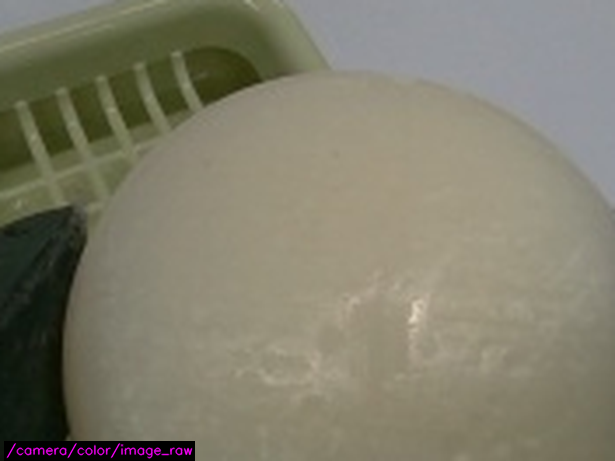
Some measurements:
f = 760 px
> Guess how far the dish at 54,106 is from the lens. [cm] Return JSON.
{"answer_cm": 15.7}
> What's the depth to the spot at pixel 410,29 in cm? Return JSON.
{"answer_cm": 20.3}
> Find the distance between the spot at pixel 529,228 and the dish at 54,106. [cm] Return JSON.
{"answer_cm": 11.3}
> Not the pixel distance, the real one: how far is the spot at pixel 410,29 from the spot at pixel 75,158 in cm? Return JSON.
{"answer_cm": 9.7}
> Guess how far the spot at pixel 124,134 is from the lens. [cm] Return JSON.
{"answer_cm": 16.0}
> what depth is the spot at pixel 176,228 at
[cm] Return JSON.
{"answer_cm": 7.7}
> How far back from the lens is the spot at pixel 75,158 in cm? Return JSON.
{"answer_cm": 15.7}
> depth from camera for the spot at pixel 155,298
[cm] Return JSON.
{"answer_cm": 7.4}
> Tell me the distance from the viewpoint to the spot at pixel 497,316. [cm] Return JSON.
{"answer_cm": 7.2}
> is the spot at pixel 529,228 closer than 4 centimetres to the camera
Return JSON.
{"answer": false}
